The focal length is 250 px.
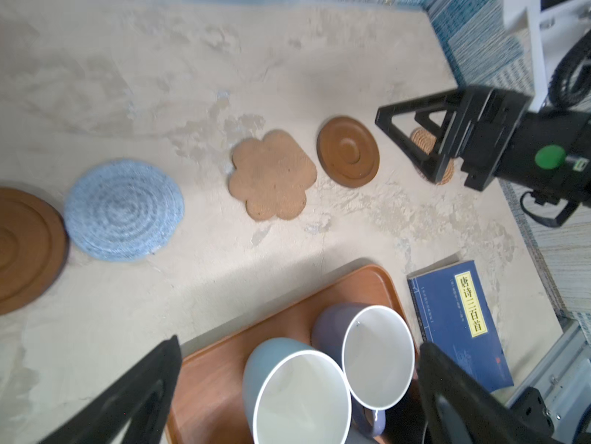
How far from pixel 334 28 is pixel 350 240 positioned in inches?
14.15

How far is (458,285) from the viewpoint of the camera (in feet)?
1.314

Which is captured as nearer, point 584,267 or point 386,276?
point 386,276

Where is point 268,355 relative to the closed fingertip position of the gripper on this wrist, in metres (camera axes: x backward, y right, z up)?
(-0.132, -0.025, -0.064)

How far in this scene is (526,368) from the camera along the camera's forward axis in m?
0.443

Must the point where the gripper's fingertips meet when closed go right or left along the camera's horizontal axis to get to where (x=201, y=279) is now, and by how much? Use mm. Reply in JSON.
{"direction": "left", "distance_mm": 107}

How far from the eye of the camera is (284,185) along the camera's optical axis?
337 mm

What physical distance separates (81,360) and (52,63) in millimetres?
298

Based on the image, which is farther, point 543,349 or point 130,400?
point 543,349

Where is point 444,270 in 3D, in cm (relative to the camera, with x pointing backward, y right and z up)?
(-39.8, 23.9, -7.2)

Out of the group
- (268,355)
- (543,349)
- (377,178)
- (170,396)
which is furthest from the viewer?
(543,349)

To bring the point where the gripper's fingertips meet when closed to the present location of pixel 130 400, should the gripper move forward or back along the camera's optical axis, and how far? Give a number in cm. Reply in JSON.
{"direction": "back", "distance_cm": 2.9}

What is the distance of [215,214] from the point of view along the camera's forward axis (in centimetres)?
30.5

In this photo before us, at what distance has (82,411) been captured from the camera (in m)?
0.062

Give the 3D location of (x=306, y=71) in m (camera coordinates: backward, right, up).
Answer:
(-0.397, 0.017, 0.229)

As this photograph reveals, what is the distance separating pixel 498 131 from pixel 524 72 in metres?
0.495

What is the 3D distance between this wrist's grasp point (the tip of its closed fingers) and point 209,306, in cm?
21.6

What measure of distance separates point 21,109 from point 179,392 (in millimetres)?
318

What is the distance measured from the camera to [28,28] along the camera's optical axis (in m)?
0.272

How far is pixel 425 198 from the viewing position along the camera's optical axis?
43.6 cm

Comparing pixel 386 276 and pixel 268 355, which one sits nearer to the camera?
pixel 268 355

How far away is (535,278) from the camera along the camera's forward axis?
50.2 cm

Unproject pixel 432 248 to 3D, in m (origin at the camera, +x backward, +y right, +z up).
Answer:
(-0.419, 0.232, -0.042)

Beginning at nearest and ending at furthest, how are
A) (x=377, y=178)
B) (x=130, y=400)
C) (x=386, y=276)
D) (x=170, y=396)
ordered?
1. (x=130, y=400)
2. (x=170, y=396)
3. (x=386, y=276)
4. (x=377, y=178)

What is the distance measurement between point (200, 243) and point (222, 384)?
0.145 meters

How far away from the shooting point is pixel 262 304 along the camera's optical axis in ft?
1.000

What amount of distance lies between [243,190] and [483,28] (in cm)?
62.4
